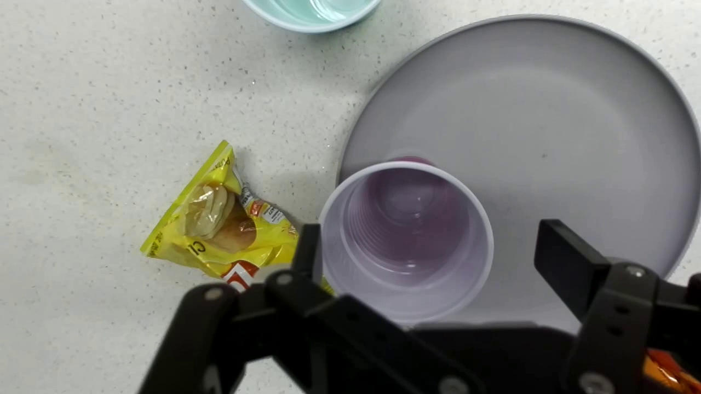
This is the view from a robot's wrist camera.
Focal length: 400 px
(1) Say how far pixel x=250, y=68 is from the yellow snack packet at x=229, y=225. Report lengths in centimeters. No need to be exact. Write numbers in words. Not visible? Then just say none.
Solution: twelve centimetres
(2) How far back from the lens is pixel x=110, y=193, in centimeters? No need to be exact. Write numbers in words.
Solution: thirty-six centimetres
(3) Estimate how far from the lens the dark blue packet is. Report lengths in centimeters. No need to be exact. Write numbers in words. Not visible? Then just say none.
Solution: none
